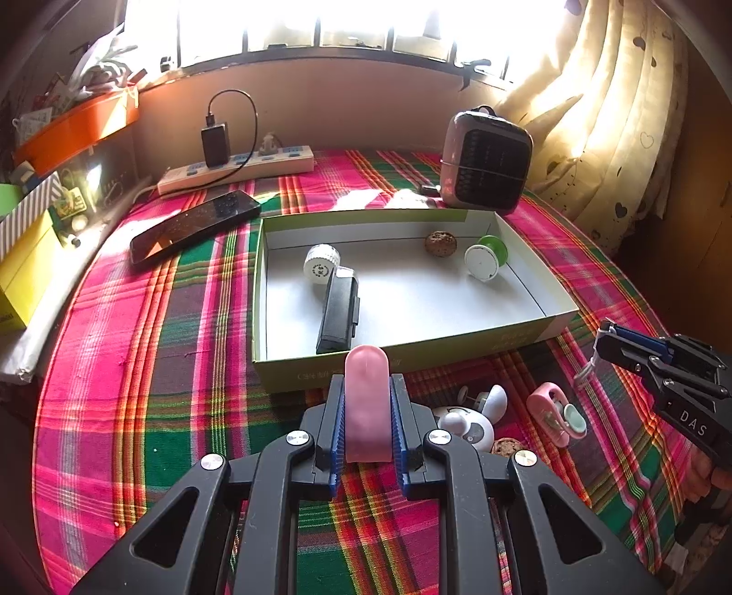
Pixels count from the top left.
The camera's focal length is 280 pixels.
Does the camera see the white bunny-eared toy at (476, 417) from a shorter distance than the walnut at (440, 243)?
yes
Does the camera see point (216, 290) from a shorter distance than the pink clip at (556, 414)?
no
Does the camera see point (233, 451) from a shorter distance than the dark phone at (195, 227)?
yes
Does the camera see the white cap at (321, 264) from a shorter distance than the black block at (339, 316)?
no
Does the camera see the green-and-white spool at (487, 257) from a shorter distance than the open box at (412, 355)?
no
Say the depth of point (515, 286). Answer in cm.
24.4
